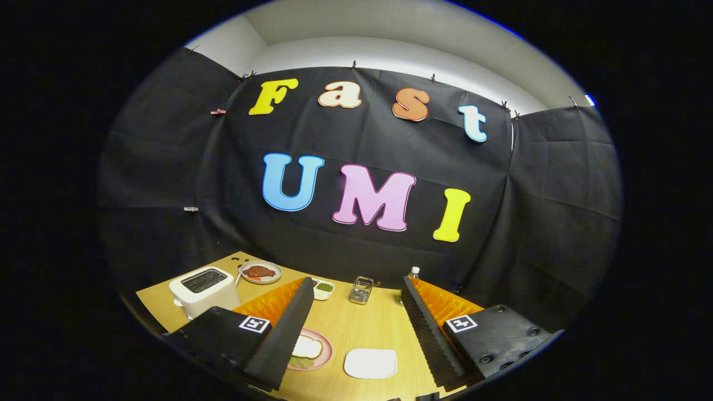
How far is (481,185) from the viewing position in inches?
31.42

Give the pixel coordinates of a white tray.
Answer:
(370,363)

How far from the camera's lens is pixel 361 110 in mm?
802

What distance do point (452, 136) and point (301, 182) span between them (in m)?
0.802

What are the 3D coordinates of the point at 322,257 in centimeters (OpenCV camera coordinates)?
(-19.5, 27.6, 84.8)

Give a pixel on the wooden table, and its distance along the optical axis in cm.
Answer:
(362, 328), 46.3 cm

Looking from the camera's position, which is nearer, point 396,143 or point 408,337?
point 408,337

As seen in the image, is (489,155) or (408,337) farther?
(489,155)

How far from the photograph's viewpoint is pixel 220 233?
2.834 ft

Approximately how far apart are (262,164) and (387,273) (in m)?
0.903

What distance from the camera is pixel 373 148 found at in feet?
2.664

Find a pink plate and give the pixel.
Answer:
(322, 356)

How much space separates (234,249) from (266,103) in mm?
1030

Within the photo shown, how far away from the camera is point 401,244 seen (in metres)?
0.829

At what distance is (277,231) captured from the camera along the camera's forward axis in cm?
85.1

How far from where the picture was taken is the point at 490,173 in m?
0.792

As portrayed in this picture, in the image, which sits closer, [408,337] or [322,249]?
[408,337]

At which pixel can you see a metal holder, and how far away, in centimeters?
(361, 290), 64.5 centimeters

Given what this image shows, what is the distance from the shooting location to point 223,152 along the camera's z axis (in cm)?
83.7

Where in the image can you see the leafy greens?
(301, 362)

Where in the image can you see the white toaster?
(203, 288)

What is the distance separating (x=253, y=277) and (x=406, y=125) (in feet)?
3.551

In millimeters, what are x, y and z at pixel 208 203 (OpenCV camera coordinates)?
(-955, -33, 832)
